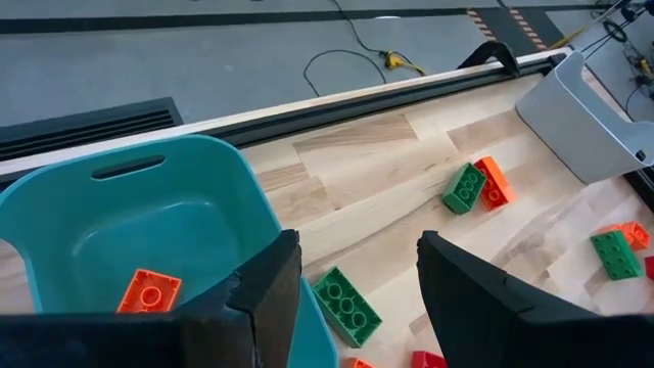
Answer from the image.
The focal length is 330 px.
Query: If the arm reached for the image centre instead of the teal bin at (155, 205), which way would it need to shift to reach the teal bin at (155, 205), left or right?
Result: left
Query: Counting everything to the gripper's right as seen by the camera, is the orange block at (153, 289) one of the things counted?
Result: no
